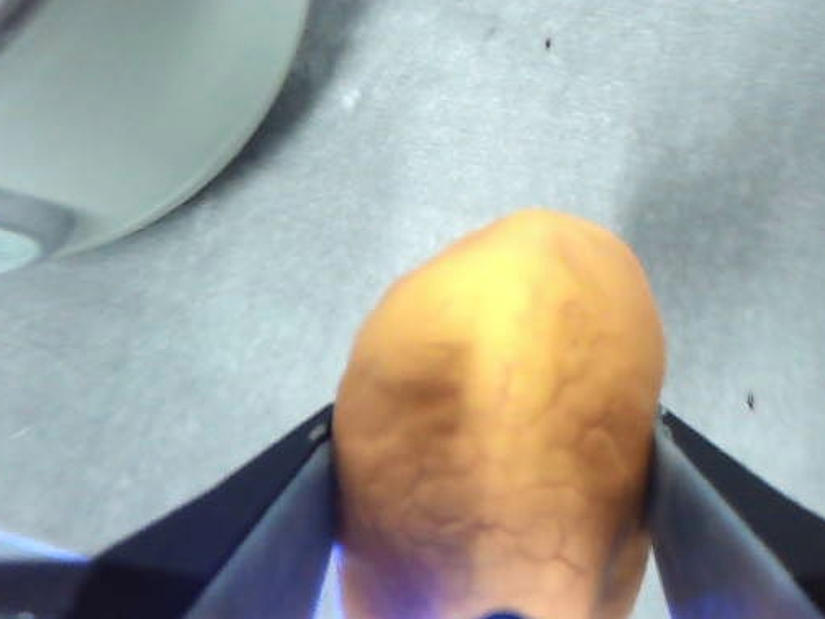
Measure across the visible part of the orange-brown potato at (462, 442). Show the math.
Physical size: about 4.8 cm
Edges: (334, 442), (650, 442)
Size in pixels = 650 - 334 = 316 px
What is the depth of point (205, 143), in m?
0.27
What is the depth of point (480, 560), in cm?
9.4
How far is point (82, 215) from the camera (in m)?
0.26
